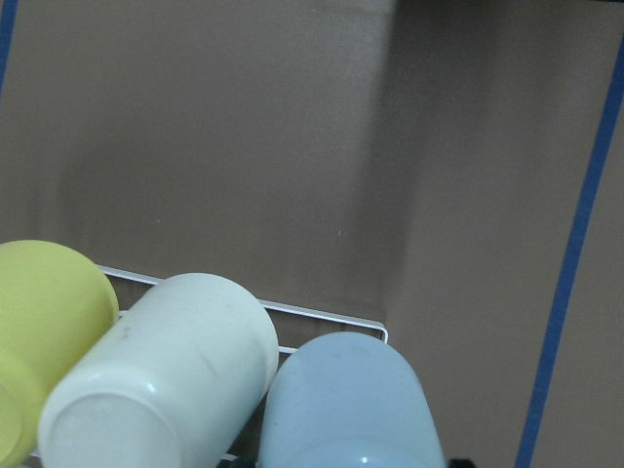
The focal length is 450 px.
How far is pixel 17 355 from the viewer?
0.150 metres

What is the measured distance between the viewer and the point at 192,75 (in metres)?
0.298

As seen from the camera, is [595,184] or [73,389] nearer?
[73,389]

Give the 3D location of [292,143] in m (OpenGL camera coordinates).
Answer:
(-0.013, 0.058, -0.296)

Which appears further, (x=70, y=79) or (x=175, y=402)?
(x=70, y=79)

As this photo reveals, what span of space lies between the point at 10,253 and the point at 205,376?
108 mm

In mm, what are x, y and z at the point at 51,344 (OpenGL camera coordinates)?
(-96, -41, -165)

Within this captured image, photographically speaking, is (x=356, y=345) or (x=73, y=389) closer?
(x=73, y=389)

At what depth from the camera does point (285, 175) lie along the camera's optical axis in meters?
0.297

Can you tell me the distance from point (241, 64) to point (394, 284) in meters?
0.176

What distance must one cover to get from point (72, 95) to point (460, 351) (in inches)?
12.17

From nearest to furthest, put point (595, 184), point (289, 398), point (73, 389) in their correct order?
1. point (73, 389)
2. point (289, 398)
3. point (595, 184)

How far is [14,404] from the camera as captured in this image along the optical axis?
148 mm

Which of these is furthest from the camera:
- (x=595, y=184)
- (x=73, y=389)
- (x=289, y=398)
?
(x=595, y=184)

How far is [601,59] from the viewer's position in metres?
0.286

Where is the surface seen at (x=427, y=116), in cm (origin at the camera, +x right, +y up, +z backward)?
(7.4, 7.5, -29.2)

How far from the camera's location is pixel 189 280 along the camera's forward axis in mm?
199

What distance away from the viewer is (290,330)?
0.300m

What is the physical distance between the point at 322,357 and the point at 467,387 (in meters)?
0.160

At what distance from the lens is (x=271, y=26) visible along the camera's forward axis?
0.294m

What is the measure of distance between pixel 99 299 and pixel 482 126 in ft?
0.801

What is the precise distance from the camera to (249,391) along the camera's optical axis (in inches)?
6.91

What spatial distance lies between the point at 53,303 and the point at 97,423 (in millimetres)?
61
